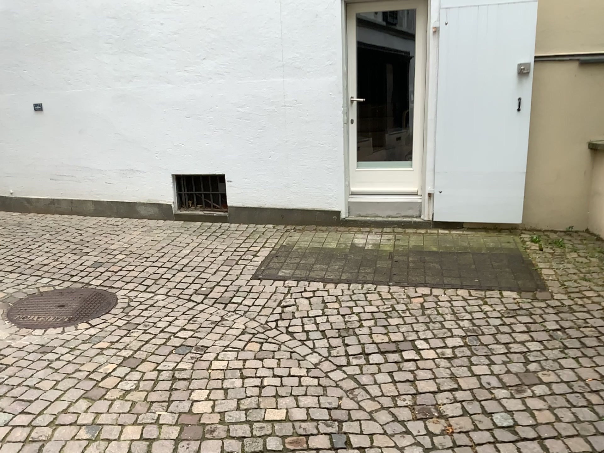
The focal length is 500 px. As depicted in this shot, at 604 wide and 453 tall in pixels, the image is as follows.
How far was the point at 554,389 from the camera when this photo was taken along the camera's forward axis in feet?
8.11

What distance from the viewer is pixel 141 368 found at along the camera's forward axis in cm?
275

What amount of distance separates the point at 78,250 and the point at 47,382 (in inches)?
92.8

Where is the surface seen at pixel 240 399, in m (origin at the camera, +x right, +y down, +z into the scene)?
(-0.28, 0.85, 2.47)

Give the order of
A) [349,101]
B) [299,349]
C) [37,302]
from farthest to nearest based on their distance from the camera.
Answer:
[349,101] > [37,302] > [299,349]

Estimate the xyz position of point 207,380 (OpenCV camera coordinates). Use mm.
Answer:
(-469, 805, 2639)

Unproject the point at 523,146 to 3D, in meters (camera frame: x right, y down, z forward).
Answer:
(2.01, -0.71, 4.44)

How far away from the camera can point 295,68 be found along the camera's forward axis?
191 inches

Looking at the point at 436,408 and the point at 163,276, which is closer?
the point at 436,408

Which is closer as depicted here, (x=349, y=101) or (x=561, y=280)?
(x=561, y=280)

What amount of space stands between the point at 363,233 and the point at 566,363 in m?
2.37

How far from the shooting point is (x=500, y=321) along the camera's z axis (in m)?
3.14

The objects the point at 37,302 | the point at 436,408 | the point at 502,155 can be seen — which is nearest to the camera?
the point at 436,408

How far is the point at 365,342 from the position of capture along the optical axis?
3012 millimetres

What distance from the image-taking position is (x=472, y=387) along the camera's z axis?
253cm

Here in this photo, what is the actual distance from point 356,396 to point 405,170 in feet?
9.64

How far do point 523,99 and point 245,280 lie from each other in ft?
9.38

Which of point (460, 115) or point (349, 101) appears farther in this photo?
point (349, 101)

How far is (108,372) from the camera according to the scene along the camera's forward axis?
270 cm

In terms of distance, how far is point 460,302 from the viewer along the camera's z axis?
342cm

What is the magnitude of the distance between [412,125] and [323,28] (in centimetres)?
125

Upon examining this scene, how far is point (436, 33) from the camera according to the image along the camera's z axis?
442cm

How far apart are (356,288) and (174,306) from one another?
1330 millimetres
